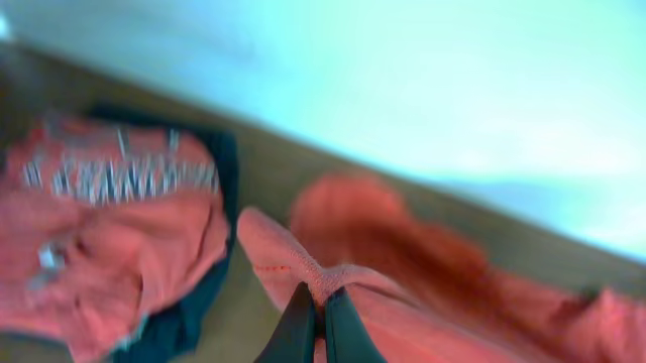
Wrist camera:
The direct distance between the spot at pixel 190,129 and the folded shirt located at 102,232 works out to 20.7 centimetres.
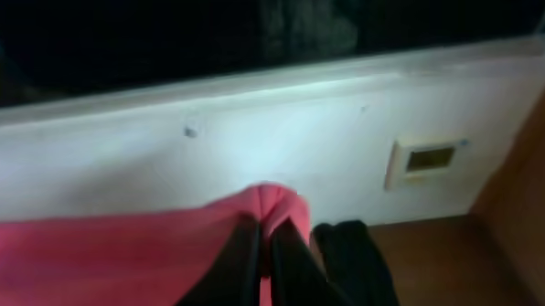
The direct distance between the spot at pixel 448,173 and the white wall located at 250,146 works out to 38.5 centimetres.
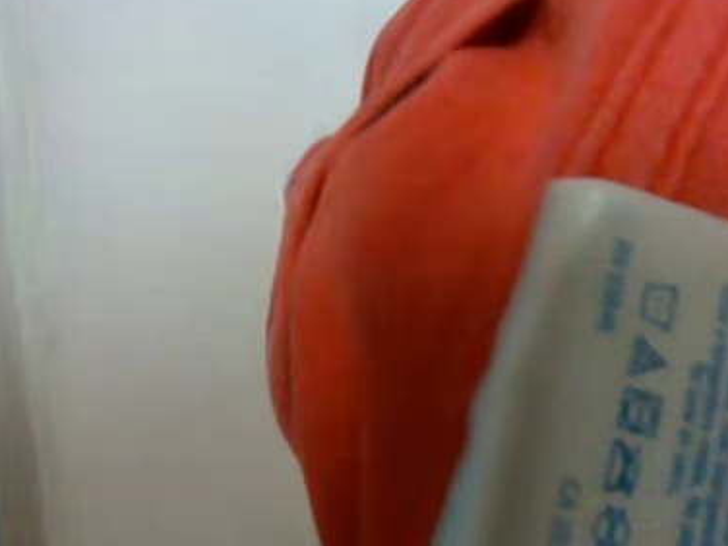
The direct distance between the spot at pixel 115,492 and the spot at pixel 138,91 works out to 20.1 centimetres.
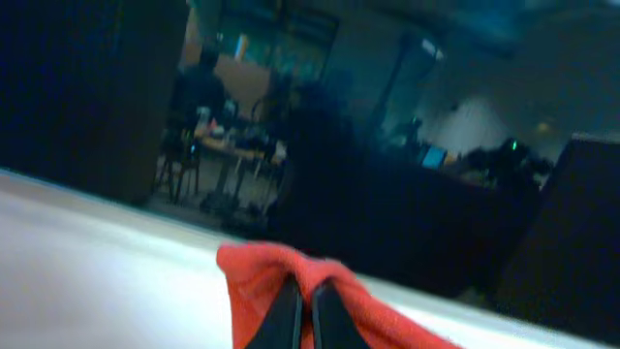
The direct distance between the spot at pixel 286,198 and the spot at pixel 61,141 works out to 30.7 centimetres.
